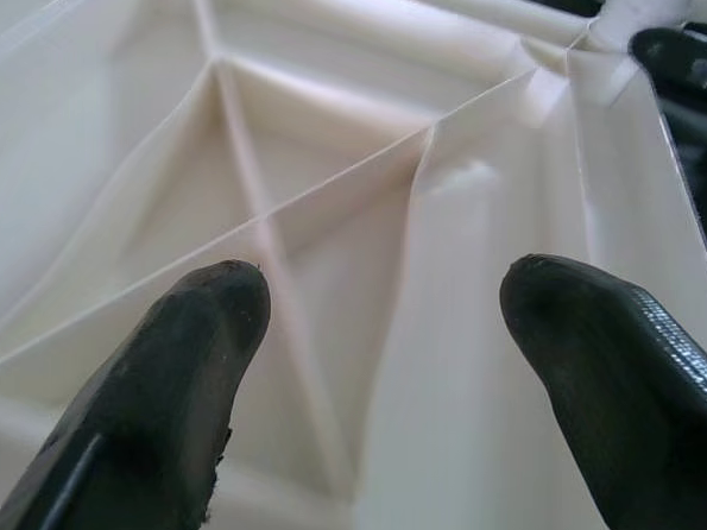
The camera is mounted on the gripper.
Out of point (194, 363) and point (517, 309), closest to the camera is point (194, 363).
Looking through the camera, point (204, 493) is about 7.0 cm away.
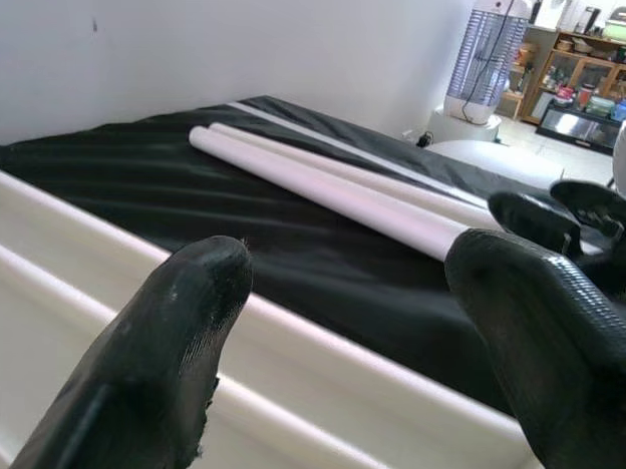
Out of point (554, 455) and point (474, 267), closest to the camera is point (554, 455).
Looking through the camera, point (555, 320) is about 6.4 cm away.
